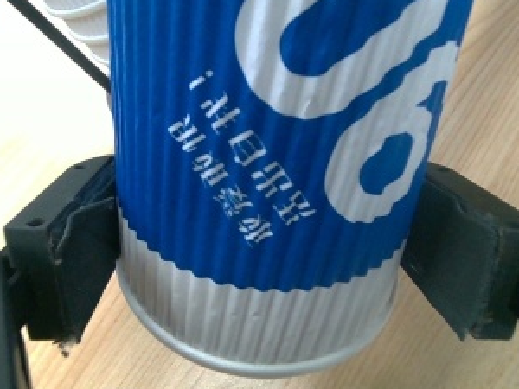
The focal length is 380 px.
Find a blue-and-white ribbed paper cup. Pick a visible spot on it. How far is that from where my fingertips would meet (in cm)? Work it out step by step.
Where the fingertips would meet: pixel (250, 168), depth ≈ 10.8 cm
Blue-and-white ribbed paper cup: pixel (282, 73), depth ≈ 5.3 cm
Forward = object depth − fingertip depth = 5.3 − 10.8 = -5.5 cm
Right of the fingertips ≈ 0.2 cm
Down from the fingertips ≈ -1.1 cm
Total distance = √(forward² + right² + down²) = √((-5.5)² + 0.2² + (-1.1)²) = 5.6 cm
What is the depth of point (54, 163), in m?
0.235
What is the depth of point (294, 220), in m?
0.063
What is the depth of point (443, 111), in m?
0.145
